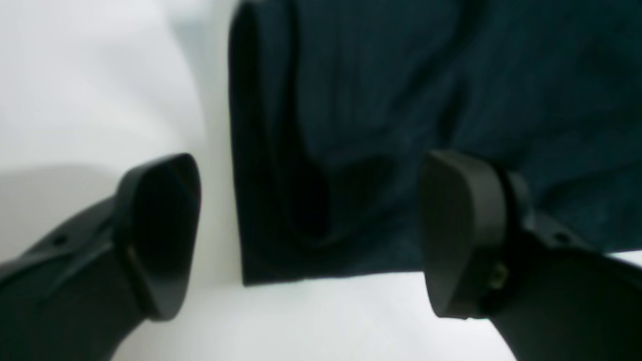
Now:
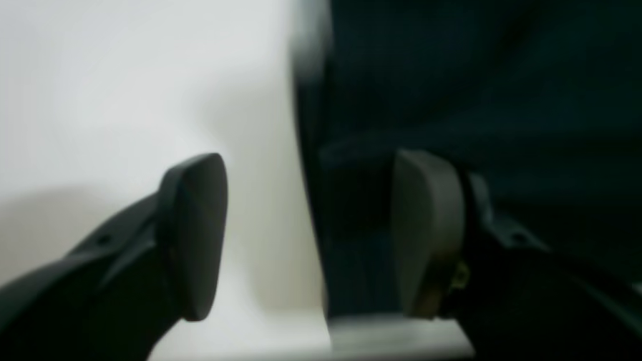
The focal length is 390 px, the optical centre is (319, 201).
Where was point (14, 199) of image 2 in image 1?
out of view
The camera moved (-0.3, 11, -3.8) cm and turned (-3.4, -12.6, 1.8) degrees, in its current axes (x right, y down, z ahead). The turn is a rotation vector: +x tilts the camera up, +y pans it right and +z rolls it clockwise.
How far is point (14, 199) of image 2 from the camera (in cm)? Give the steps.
Match in image 1: out of view, so can't triangulate
Depth ≈ 22.9 cm
